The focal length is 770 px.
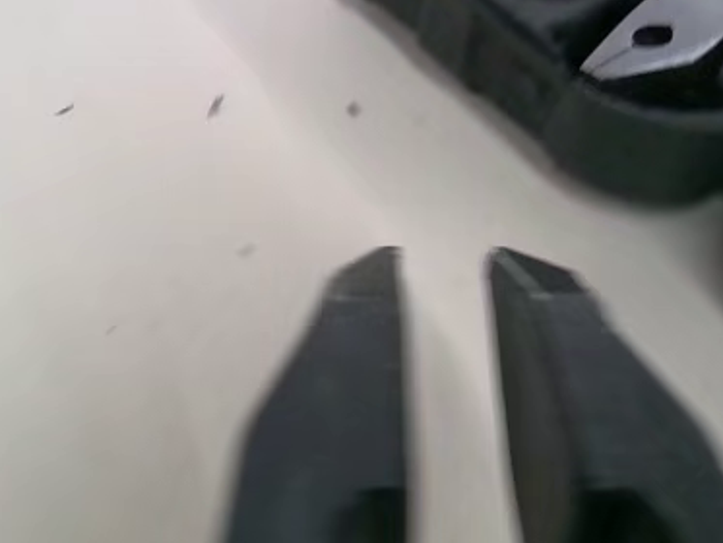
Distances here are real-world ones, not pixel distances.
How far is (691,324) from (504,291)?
0.220 feet

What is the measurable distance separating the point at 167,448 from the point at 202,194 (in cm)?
5.8

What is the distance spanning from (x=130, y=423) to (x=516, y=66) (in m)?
0.10

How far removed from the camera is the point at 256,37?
0.654ft

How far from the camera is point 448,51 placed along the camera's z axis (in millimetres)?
180

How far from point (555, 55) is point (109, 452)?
0.11 meters

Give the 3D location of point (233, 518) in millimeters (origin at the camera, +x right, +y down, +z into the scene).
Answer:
(-11, 21, 66)

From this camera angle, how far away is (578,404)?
0.07 meters

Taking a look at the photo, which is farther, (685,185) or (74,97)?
(74,97)

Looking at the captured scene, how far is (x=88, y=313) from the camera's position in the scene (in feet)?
0.48

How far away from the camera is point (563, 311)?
0.263ft

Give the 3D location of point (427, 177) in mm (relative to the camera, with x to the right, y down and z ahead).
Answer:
(14, -21, 169)

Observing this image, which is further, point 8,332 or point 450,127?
point 450,127

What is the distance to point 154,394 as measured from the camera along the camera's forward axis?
0.447 ft

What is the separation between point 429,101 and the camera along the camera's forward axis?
7.24 inches

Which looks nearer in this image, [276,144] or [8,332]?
[8,332]

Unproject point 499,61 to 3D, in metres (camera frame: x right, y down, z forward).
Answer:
(0.030, -0.046, 0.165)

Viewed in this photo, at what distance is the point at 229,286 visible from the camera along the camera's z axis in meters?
0.15

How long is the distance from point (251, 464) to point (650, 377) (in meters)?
0.04

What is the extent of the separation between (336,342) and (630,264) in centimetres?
9.6

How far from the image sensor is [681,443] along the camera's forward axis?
67 mm
